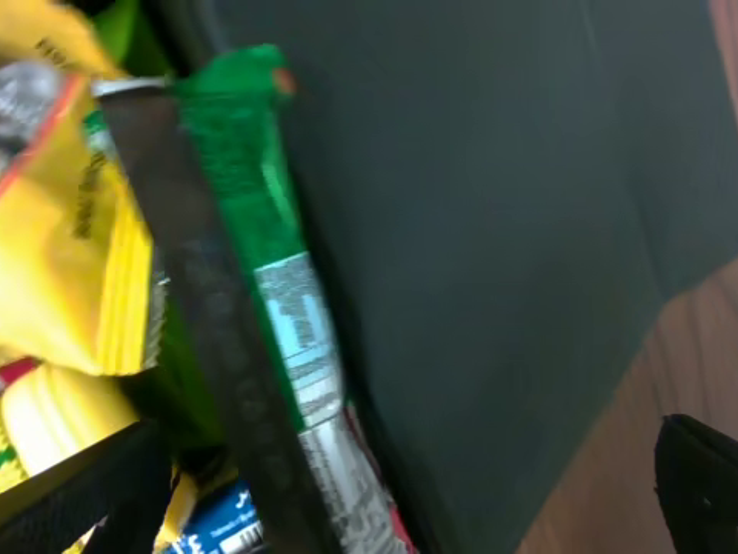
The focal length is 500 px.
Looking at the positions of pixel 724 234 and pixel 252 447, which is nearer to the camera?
pixel 252 447

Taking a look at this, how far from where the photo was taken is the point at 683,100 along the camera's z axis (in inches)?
9.21

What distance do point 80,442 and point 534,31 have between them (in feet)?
0.63

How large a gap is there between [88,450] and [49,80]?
69 mm

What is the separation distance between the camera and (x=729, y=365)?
258 millimetres

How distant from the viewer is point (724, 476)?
0.224 feet

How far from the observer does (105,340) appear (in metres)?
0.10

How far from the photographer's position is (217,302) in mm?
88

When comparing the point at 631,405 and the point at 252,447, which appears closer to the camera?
the point at 252,447

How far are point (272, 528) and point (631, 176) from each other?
21.9 cm

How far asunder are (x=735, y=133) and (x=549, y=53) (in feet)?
0.44

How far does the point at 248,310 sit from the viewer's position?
0.09 m

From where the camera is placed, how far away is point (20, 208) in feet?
0.30

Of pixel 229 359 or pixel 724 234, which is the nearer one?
pixel 229 359

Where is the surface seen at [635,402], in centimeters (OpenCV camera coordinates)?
(13.5, 6.4, 24.2)

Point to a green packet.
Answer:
(251, 200)

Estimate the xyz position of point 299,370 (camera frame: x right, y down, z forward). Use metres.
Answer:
(-0.013, 0.017, 0.093)

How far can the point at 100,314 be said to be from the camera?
0.318 feet
